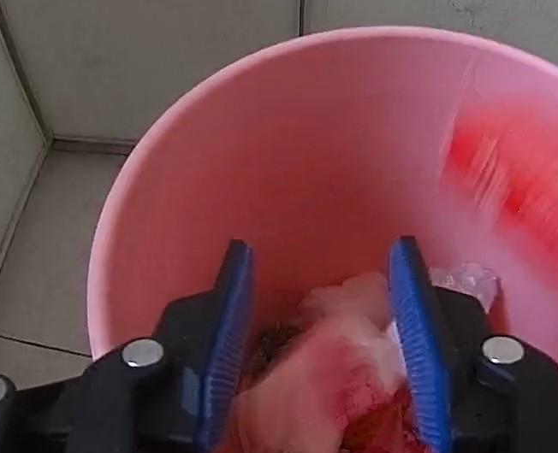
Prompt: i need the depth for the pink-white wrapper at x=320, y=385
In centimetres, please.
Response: 27.9

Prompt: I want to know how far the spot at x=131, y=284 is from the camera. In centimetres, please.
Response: 16.4

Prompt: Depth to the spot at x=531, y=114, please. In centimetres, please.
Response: 21.7

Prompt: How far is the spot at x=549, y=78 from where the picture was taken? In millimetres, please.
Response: 203

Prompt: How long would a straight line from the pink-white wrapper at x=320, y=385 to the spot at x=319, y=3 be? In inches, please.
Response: 15.8

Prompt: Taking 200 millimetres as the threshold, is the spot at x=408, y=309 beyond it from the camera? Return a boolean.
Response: false

